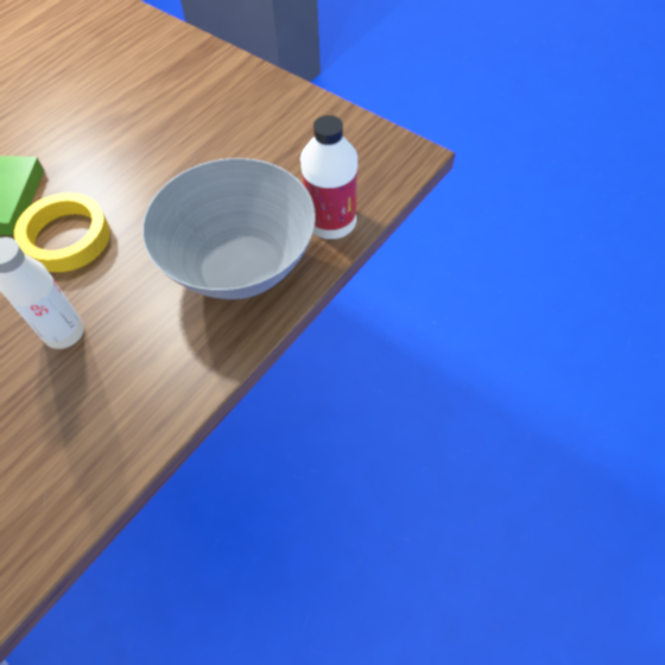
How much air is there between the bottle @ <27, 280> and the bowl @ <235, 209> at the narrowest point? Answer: 9 centimeters
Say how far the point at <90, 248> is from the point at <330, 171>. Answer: 29 centimeters
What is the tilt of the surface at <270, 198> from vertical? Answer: 30°
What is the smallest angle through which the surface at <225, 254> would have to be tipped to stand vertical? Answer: 90°
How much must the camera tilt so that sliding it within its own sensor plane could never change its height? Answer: 31°
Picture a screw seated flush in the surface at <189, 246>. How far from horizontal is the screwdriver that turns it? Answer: 35°
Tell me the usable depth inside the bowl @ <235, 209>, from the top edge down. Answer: 8 centimeters
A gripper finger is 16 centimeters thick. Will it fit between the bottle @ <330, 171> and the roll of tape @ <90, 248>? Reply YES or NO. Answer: YES
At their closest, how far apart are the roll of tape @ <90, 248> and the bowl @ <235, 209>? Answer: 9 centimeters
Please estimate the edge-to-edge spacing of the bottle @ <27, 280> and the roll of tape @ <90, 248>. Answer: 6 centimeters
